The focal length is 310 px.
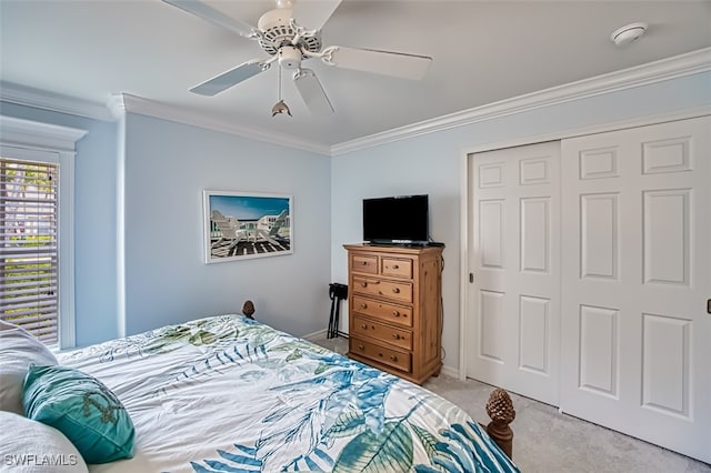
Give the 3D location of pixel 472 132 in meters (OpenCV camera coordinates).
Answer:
(1.08, -0.95, 2.83)

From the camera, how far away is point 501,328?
9.07ft

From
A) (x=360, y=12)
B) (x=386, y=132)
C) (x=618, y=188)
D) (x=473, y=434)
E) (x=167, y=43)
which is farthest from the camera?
(x=386, y=132)

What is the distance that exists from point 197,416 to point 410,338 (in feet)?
6.30

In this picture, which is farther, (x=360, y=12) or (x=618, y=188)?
(x=618, y=188)

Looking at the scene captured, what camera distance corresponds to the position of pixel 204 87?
5.31 ft

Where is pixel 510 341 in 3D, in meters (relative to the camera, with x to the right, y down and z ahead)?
(1.36, 0.92, 2.71)

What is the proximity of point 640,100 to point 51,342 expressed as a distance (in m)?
4.69

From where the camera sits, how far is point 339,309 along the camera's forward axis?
13.2 ft

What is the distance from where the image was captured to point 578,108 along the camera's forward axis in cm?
230

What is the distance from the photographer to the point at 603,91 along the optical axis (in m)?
2.18

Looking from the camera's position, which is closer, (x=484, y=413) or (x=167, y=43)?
(x=167, y=43)

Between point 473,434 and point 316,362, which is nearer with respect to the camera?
point 473,434

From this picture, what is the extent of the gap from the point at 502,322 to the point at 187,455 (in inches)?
101

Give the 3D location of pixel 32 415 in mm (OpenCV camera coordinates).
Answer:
(-967, 538, 924)

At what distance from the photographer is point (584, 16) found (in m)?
1.51

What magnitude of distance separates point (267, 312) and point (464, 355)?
2104 mm

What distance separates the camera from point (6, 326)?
1400 millimetres

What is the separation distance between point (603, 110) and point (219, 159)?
3.22 m

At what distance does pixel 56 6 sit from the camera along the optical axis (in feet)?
4.70

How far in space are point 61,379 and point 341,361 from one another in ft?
3.80

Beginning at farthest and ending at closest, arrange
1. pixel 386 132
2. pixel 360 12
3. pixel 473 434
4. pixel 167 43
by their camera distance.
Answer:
pixel 386 132 > pixel 167 43 > pixel 360 12 > pixel 473 434

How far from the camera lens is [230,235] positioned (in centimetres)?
310
